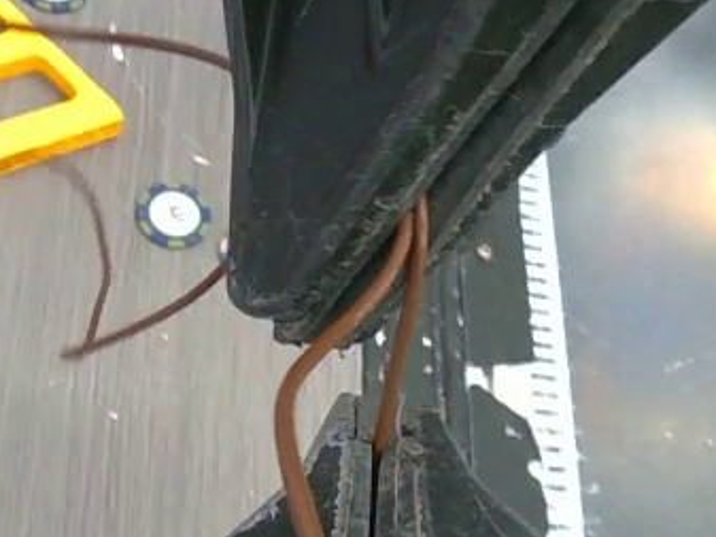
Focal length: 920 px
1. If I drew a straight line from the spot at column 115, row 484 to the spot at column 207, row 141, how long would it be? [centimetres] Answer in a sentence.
The spot at column 115, row 484 and the spot at column 207, row 141 sit about 20.6 cm from each other.
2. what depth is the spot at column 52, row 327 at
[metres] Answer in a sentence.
From the viewpoint of this photo, the spot at column 52, row 327 is 0.466 m away.
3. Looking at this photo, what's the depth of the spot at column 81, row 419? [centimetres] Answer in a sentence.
The distance from the camera to the spot at column 81, row 419 is 45.0 cm.
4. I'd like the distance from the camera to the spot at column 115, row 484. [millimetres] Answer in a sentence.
Measured from the camera, the spot at column 115, row 484 is 441 mm away.
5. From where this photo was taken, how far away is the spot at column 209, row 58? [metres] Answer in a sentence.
Seen from the camera, the spot at column 209, row 58 lies at a depth of 0.570 m.
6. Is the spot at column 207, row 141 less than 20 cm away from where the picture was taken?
No
